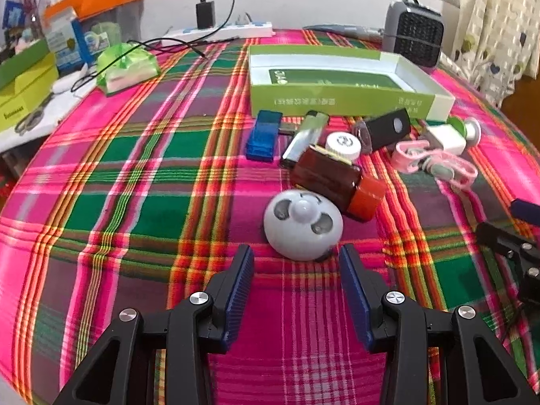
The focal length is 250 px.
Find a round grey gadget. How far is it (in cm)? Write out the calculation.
Position in the image: (302, 225)
Edge pixels: (264, 213), (340, 239)
Size in the image = √((340 - 264)² + (239 - 213)²) = 80 px
Actual size ≈ 4.5 cm
Depth = focal length · actual size / size in the image = 250 · 4.5 / 80 = 14.1 cm
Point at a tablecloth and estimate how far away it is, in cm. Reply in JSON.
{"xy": [135, 163], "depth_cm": 17.9}
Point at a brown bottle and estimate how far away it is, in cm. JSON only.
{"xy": [328, 177], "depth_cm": 14.2}
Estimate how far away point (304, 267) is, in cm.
13.1
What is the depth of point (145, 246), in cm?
12.9
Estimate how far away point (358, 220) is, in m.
0.15
